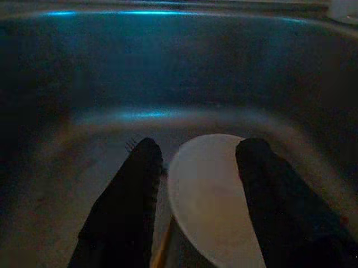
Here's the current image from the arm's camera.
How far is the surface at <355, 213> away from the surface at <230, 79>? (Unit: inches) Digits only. 9.6
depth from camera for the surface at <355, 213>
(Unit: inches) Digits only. 11.1
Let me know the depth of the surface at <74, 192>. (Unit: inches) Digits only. 11.0
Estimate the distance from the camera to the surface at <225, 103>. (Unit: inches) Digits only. 14.9
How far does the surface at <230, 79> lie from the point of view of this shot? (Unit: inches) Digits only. 13.7
